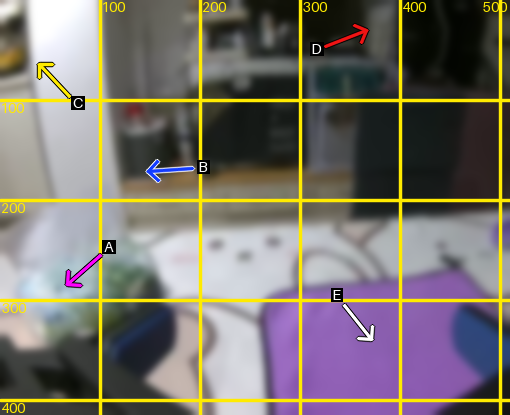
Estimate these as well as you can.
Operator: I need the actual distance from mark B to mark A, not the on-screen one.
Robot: 1.88 m.
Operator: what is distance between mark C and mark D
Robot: 1.83 m.
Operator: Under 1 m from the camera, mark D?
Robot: No.
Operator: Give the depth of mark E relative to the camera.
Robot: 0.43 m.
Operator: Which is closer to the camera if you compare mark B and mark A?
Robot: Mark A.
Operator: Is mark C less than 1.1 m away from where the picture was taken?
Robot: No.
